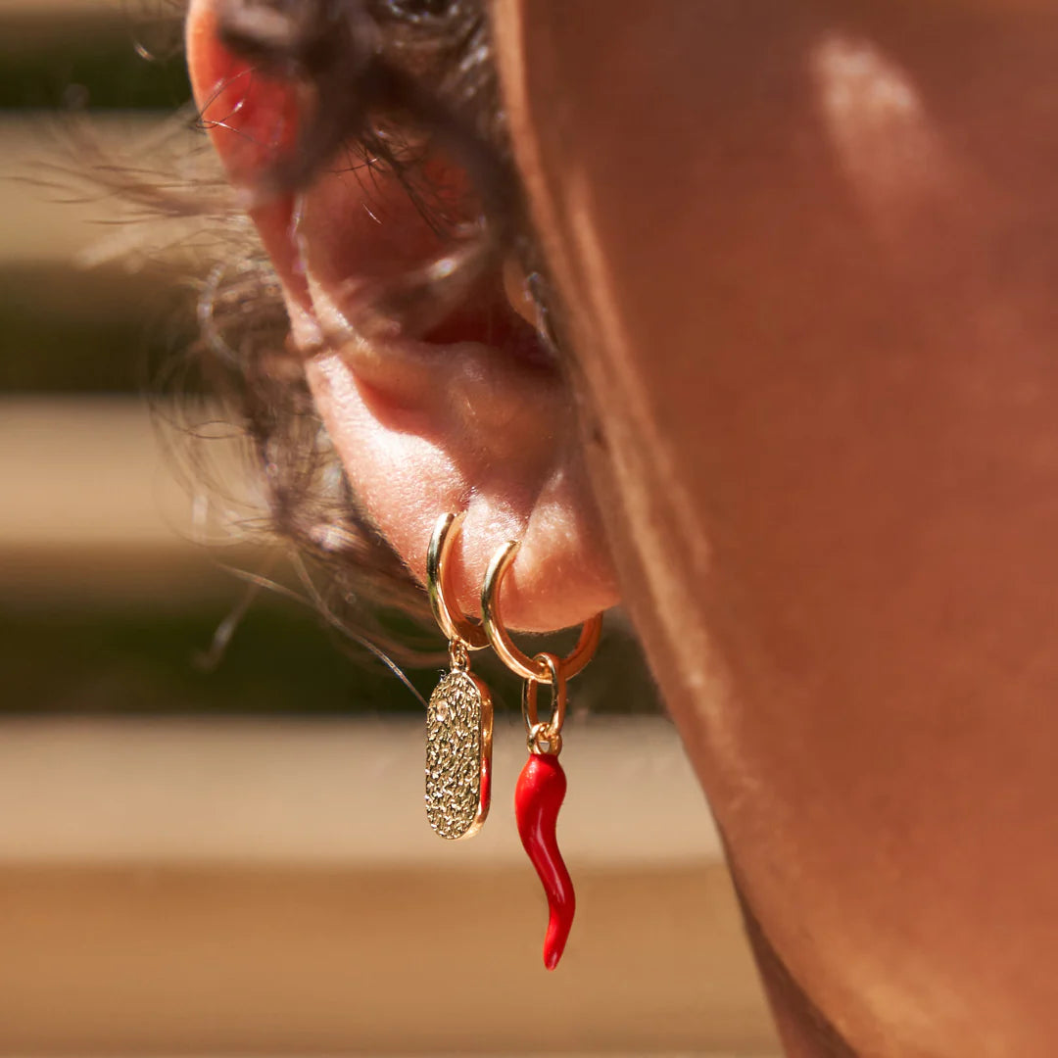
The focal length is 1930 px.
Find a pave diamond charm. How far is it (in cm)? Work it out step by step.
Position in the image: (458, 754)
Edges: (454, 839), (460, 665)
Size in the image = sqrt((460 - 454)^2 + (839 - 665)^2) = 174 px
True size: about 1.3 cm
Depth = focal length * true size / size in the image = 1930 * 1.3 / 174 = 14.4 cm
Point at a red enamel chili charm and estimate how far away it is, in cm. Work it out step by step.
Position in the image: (544, 844)
Edges: (536, 753), (556, 965)
Size in the image = sqrt((556 - 536)^2 + (965 - 753)^2) = 213 px
True size: about 1.6 cm
Depth = focal length * true size / size in the image = 1930 * 1.6 / 213 = 14.5 cm
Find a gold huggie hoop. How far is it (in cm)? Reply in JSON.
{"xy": [504, 637], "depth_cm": 13.9}
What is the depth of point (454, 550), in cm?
14.1
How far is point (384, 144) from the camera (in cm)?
13.3
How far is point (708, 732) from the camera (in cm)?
12.0
